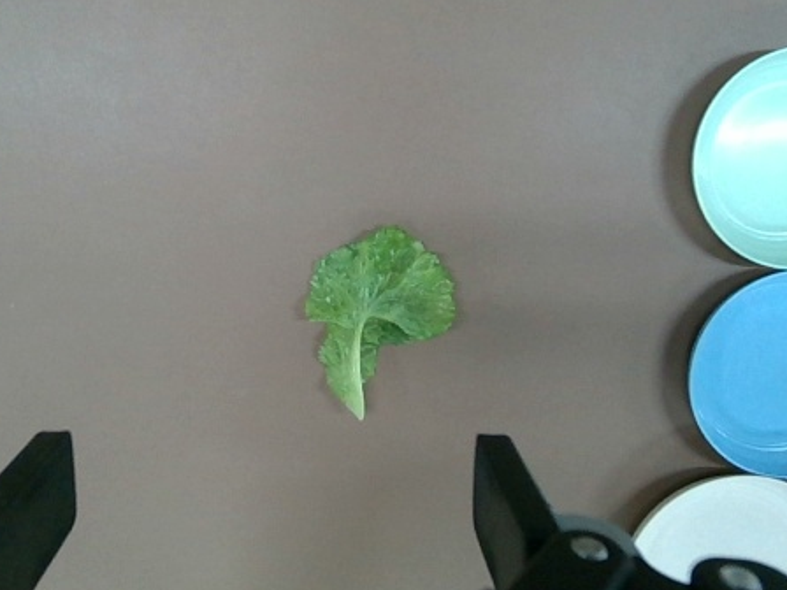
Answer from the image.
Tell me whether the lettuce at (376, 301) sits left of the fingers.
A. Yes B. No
B

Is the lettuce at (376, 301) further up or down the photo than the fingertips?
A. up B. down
A

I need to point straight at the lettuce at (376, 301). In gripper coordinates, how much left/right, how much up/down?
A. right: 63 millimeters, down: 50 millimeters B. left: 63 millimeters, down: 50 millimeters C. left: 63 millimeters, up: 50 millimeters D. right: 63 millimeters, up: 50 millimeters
A

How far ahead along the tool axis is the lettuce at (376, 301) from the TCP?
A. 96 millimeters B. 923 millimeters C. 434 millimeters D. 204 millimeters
C

